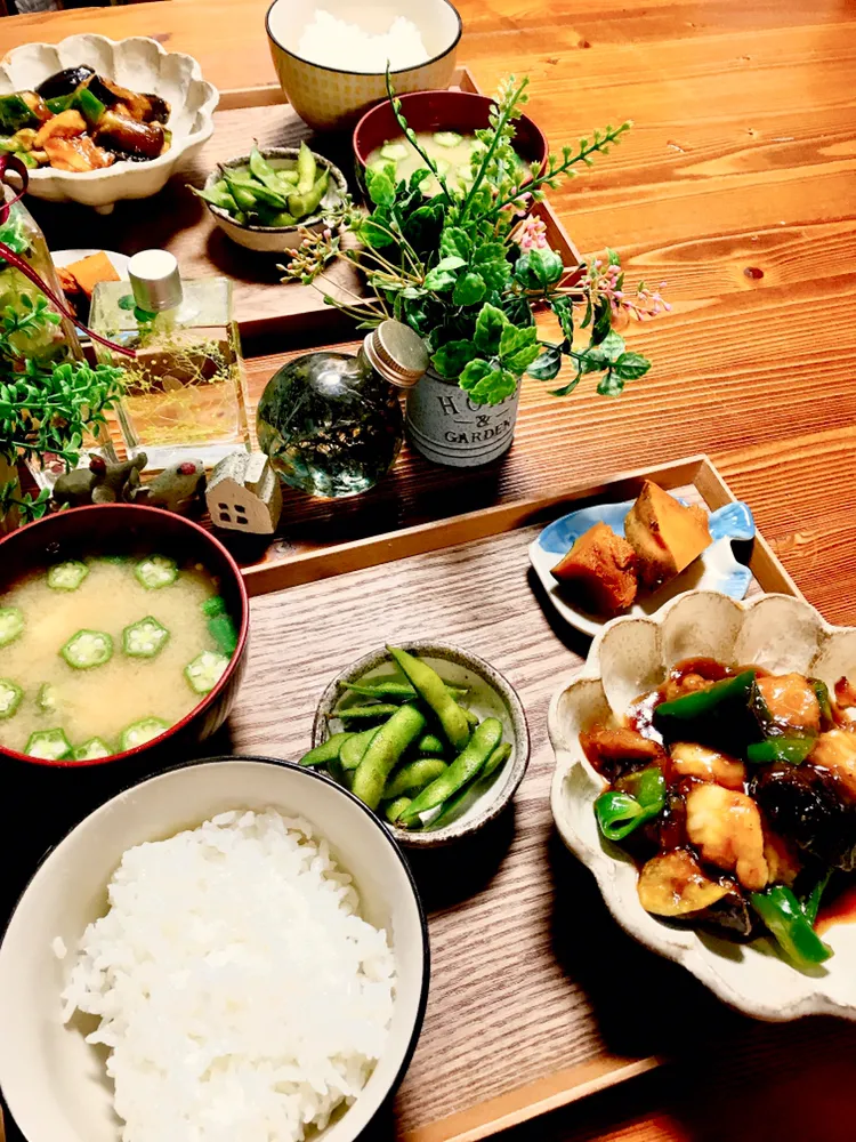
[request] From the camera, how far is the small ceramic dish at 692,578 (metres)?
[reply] Depth: 0.634m.
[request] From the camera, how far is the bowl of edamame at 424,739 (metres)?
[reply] Depth: 0.567m.
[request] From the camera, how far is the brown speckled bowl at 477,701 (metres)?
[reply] Depth: 0.585m.
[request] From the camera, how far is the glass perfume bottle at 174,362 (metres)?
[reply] Depth: 0.632m.
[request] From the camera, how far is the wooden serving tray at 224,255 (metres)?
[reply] Depth: 0.745m.
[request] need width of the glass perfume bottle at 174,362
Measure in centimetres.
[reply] Around 5.9cm across.
